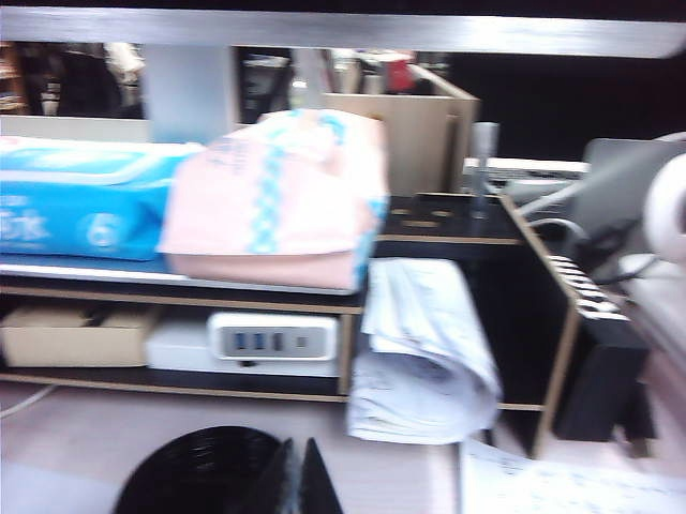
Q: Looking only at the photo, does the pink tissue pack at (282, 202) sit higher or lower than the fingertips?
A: higher
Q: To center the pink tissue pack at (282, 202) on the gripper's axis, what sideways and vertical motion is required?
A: left by 1.3 inches and down by 1.4 inches
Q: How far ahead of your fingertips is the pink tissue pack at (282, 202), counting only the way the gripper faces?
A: 7.2 inches
